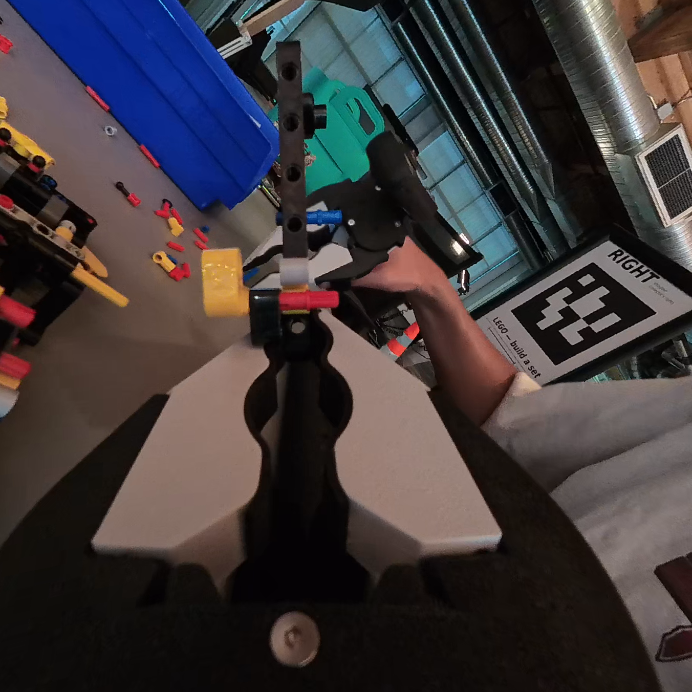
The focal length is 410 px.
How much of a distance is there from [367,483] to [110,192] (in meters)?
0.310

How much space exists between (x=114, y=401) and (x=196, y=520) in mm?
142

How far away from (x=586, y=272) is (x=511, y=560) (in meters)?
0.812

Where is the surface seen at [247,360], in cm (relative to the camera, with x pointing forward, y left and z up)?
(10.4, 2.6, -0.4)

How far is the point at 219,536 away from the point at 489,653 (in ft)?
0.131

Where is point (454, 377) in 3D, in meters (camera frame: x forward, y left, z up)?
(0.478, -0.117, -0.035)

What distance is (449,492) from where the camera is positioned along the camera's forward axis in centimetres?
7.4

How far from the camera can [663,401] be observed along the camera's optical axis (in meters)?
0.390

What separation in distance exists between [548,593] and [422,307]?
16.33 inches

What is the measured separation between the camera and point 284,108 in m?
0.131

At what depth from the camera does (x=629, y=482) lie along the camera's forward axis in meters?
0.327

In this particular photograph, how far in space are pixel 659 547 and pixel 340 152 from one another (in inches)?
49.29

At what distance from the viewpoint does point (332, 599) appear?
198 millimetres

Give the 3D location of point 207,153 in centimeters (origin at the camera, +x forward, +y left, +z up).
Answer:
(39.3, 13.8, 18.9)

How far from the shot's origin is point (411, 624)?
2.04 inches

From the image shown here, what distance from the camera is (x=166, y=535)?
6.2cm

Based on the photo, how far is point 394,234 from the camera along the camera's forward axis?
1.277 feet

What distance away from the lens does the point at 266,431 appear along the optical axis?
0.276 metres
